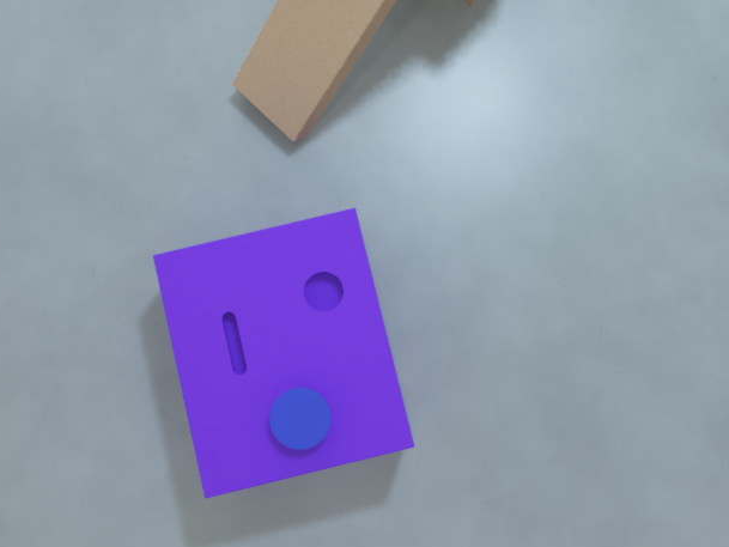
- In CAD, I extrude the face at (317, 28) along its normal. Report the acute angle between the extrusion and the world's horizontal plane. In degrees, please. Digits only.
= 45
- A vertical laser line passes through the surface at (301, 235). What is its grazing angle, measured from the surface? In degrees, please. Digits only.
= 90
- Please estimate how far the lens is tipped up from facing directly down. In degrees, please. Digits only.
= 9
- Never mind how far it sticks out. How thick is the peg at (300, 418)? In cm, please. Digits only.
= 3
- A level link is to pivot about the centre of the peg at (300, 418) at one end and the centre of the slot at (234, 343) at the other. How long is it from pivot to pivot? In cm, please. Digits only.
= 5
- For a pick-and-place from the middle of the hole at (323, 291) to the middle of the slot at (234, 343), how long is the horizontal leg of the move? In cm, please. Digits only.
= 5
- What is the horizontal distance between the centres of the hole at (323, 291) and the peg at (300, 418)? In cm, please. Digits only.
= 6
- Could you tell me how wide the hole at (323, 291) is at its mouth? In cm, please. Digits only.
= 2
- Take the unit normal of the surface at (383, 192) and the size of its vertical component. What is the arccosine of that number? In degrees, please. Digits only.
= 0
